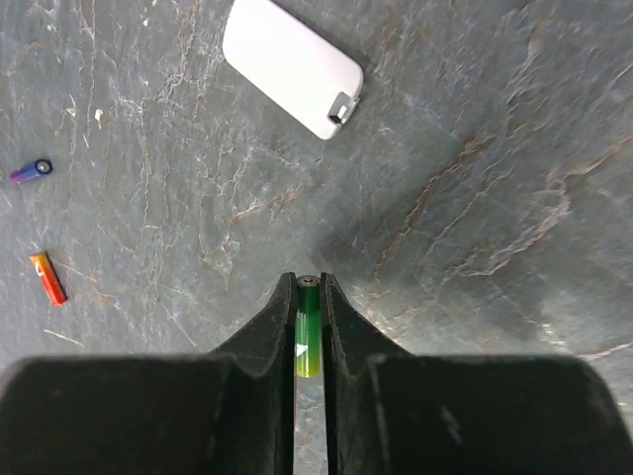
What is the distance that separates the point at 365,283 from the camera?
6.00 inches

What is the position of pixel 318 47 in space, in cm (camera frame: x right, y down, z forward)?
(0.1, -6.2, 12.5)

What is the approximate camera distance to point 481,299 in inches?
5.12

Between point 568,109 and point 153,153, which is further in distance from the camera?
point 153,153

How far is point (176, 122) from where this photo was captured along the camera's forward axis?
0.177m

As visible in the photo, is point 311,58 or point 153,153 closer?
point 311,58

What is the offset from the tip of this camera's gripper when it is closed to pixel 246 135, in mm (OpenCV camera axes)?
(-26, -60, 9)

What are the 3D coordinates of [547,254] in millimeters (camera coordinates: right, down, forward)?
(70, 5, 115)

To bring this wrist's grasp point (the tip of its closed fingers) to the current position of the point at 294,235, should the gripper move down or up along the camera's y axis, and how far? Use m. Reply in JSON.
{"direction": "up", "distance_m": 0.019}

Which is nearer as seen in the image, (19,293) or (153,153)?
(153,153)

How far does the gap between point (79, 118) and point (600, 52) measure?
237mm

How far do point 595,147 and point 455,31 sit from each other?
49 millimetres

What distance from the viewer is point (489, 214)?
0.393 ft

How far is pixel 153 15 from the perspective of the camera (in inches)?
6.42

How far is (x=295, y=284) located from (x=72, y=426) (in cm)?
10.7

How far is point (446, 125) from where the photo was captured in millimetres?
118

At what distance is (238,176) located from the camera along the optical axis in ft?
0.552

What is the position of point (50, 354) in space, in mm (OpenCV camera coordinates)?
(-256, 113, 371)

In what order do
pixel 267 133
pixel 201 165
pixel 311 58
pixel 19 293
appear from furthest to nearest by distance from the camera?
pixel 19 293 → pixel 201 165 → pixel 267 133 → pixel 311 58

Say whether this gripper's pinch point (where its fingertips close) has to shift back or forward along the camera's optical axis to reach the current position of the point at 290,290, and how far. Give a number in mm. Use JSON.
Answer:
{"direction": "back", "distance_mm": 22}

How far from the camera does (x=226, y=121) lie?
0.161 m

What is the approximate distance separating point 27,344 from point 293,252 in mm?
389

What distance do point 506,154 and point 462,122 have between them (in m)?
0.016

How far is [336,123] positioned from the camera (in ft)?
0.416

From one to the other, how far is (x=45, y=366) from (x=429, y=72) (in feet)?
0.384

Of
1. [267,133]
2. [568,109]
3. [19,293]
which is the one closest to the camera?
[568,109]

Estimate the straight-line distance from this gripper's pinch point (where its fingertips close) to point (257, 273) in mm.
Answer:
41
